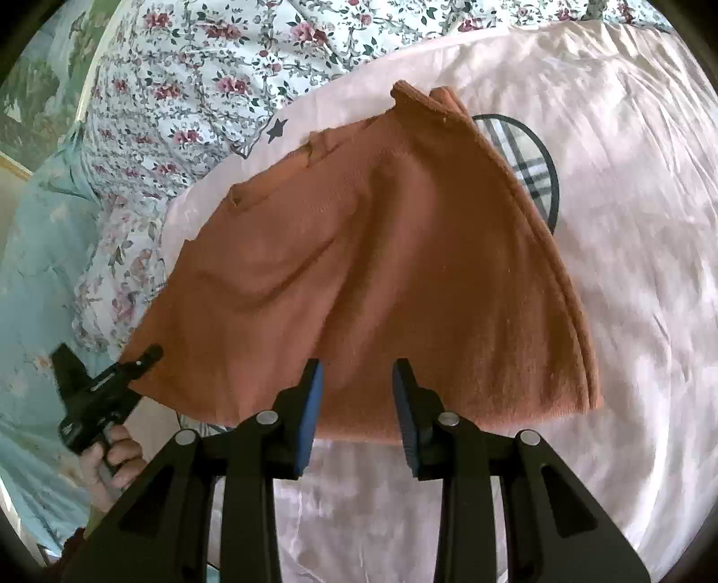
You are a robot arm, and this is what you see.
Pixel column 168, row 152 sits 39.7 centimetres from the camera.
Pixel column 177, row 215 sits 48.3 centimetres from the camera.
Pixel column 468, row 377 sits 13.4 centimetres from the camera.
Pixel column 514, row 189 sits 13.4 centimetres from the camera.
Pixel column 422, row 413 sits 8.2 centimetres from the camera.
